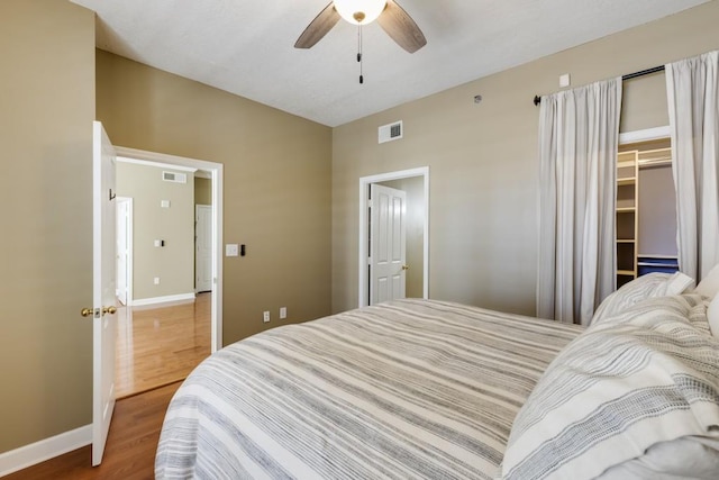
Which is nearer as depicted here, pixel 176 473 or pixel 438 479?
pixel 438 479

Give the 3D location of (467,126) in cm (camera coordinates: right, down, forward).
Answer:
(105, -110, 295)

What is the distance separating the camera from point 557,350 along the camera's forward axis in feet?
4.19

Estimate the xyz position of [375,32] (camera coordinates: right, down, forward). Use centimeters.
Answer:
(12, -148, 216)

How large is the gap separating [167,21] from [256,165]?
148 centimetres

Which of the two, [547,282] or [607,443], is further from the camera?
[547,282]

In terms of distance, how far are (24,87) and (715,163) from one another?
13.4ft

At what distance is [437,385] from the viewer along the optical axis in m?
1.02

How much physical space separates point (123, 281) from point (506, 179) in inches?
263

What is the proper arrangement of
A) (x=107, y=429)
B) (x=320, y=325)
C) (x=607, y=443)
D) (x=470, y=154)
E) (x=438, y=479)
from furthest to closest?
(x=470, y=154) > (x=107, y=429) > (x=320, y=325) > (x=438, y=479) > (x=607, y=443)

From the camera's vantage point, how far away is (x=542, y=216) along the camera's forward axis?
2463mm

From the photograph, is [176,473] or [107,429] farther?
[107,429]

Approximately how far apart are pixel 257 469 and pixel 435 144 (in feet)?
10.0

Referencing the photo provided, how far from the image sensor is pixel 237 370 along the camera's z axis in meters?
1.18

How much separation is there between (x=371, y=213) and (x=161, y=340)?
10.3 ft

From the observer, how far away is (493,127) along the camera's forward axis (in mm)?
2787

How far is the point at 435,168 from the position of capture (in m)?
3.20

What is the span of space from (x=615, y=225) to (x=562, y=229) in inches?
12.5

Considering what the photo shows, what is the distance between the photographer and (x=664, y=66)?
2.00 metres

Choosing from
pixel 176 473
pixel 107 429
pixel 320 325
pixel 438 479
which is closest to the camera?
pixel 438 479

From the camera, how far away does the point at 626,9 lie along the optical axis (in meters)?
1.95

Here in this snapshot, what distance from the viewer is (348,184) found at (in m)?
4.04

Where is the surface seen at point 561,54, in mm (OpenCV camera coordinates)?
(1613, -1483, 2430)
